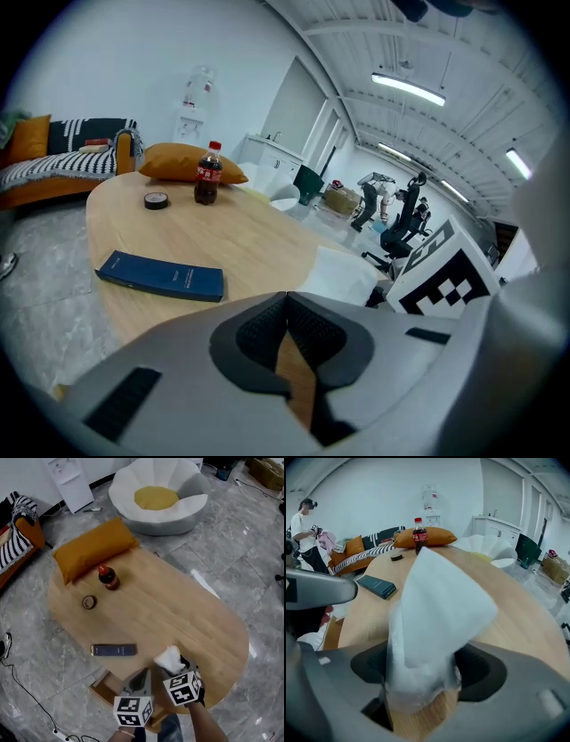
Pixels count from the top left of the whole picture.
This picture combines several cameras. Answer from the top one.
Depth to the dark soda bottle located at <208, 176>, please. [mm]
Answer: About 278 mm.
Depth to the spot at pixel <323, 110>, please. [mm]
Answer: Depth: 2568 mm.
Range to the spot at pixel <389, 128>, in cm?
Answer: 267.3 cm or so.
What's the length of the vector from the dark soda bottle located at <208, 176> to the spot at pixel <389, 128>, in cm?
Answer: Straight line: 473.3 cm.
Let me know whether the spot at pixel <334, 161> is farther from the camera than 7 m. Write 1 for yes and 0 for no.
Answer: 0
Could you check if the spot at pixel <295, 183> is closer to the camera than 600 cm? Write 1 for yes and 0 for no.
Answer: 1
